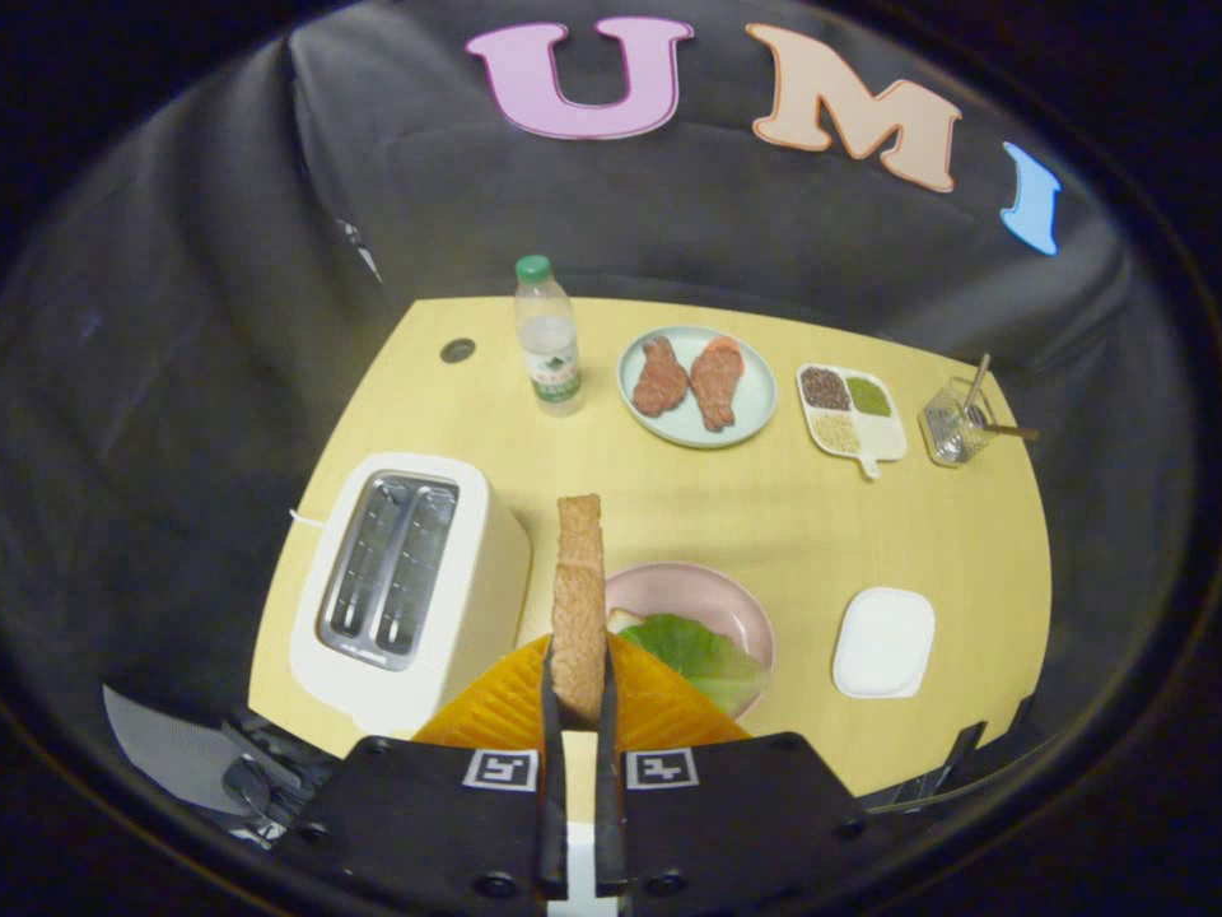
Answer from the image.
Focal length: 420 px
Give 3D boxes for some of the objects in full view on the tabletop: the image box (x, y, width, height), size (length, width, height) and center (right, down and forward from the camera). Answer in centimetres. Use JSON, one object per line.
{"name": "light blue plate", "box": [617, 326, 159, 122], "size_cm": [21.6, 20.4, 2.5], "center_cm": [11.3, -11.9, 53.3]}

